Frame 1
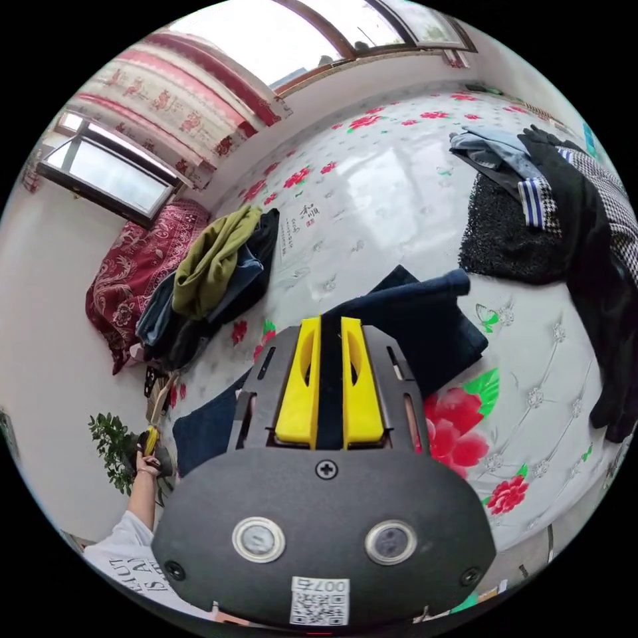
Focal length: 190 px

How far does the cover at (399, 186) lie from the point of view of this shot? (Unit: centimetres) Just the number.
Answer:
38.8
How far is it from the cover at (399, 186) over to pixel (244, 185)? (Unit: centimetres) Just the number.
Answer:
123.0
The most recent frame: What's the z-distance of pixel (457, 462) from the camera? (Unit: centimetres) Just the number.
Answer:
18.9
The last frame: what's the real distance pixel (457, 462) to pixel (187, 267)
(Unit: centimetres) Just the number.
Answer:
65.6
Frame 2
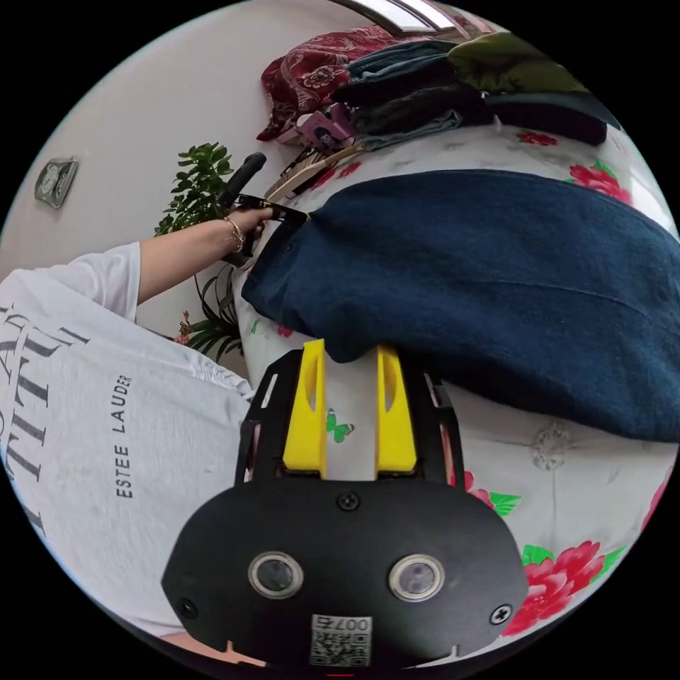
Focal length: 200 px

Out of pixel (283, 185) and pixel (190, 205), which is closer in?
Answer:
pixel (190, 205)
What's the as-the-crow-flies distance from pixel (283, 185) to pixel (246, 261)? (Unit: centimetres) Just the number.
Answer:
32.5
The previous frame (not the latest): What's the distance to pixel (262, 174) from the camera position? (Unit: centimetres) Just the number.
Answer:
96.7
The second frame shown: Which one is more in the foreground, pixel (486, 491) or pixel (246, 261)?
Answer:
pixel (486, 491)
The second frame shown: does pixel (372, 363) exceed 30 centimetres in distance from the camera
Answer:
Nope.
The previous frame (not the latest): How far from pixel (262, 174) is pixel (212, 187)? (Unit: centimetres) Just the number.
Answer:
50.3
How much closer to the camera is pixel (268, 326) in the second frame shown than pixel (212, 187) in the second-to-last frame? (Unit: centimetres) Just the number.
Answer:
74.0
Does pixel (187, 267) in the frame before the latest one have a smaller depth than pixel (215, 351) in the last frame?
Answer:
Yep.
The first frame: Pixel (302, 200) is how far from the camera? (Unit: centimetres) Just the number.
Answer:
60.1
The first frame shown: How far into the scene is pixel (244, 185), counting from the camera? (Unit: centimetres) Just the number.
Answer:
108.8
